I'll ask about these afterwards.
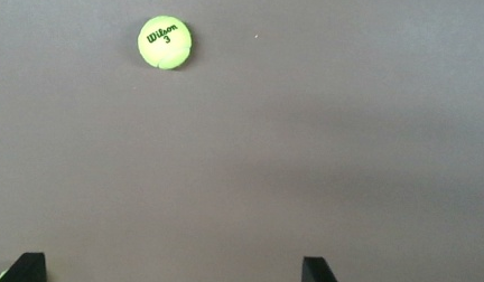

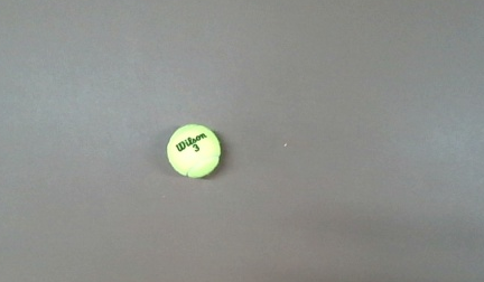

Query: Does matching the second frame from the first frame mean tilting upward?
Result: Yes
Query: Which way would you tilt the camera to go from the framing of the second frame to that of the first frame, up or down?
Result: Down
